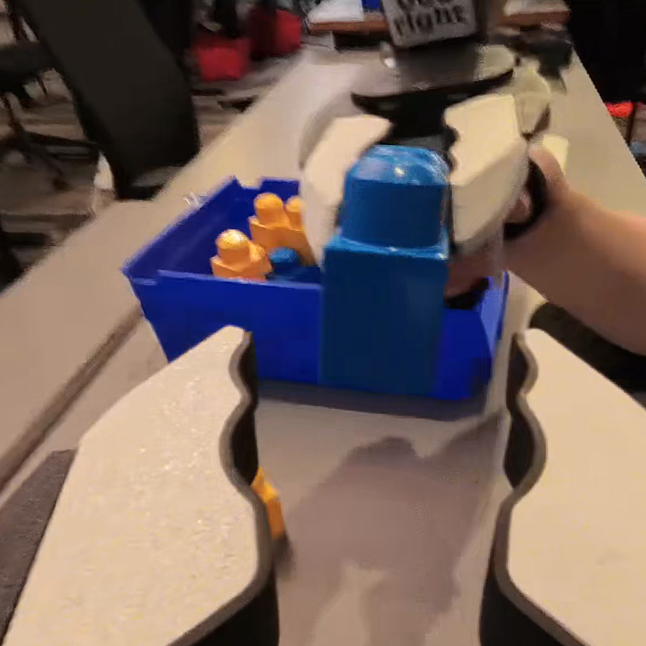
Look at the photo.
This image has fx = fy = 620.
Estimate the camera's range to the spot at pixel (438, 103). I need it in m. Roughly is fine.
0.26
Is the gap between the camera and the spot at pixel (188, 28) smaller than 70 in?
No.
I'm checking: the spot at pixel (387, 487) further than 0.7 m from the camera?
No.
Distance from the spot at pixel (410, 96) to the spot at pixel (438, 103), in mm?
12
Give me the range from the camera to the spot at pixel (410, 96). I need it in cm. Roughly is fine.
26
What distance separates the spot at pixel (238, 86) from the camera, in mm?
4658
